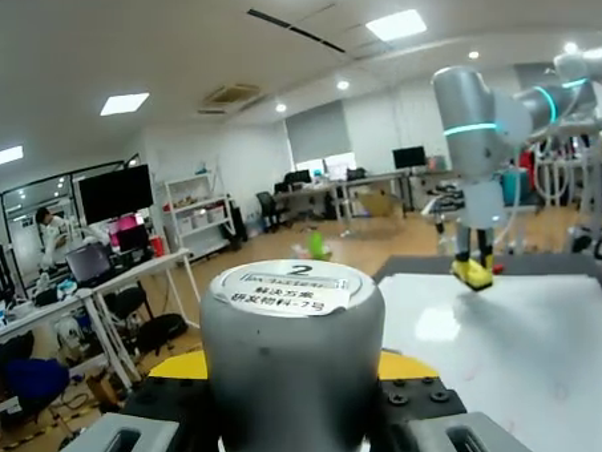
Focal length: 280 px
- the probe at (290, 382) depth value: 5.9 centimetres
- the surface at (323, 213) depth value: 573.0 centimetres
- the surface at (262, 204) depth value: 579.5 centimetres
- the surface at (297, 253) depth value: 283.0 centimetres
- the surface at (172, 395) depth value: 6.5 centimetres
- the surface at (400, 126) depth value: 481.2 centimetres
